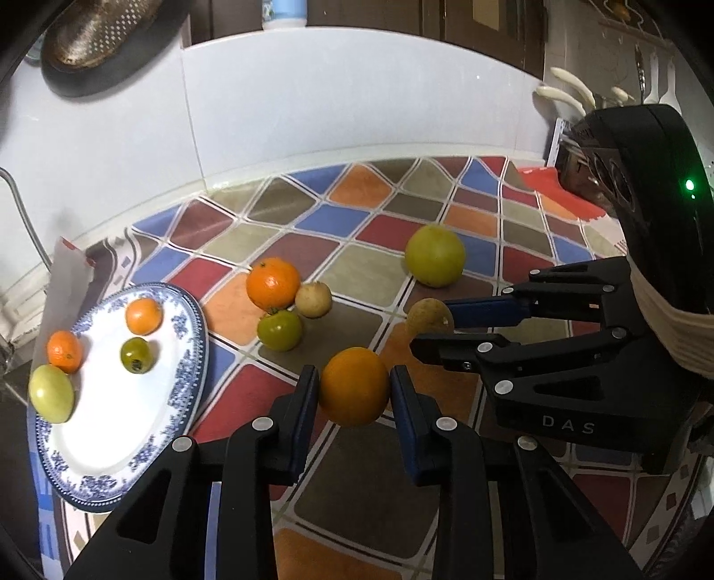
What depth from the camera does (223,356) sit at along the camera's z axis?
0.178 m

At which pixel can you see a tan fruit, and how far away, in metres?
(313, 299), 0.190 metres

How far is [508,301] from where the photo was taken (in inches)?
5.43

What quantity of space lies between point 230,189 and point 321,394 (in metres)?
0.297

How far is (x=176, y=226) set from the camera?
0.288m

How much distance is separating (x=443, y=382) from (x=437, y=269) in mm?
86

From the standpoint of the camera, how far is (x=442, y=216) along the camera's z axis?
0.318 meters

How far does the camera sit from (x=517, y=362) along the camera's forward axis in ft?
0.304

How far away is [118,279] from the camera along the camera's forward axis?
0.818ft

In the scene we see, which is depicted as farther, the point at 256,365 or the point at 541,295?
the point at 256,365

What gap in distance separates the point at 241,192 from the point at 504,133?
0.507 metres

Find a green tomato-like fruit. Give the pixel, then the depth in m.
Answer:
(280,329), 0.170 m

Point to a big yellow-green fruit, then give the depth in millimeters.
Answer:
[435, 261], 199 millimeters

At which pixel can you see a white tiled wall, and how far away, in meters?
(313, 112), 0.295 meters

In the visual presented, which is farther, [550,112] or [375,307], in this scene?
[550,112]

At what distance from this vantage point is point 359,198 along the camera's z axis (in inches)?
13.79

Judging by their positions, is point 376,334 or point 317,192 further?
point 317,192

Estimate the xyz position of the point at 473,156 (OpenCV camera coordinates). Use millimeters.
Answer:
(213, -260, 404)

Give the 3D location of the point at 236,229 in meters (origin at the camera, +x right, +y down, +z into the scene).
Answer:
(-0.143, -0.089, 0.305)

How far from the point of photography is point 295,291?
19.7 cm

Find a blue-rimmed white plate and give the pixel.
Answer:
(112,428)

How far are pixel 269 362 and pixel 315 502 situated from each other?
96mm
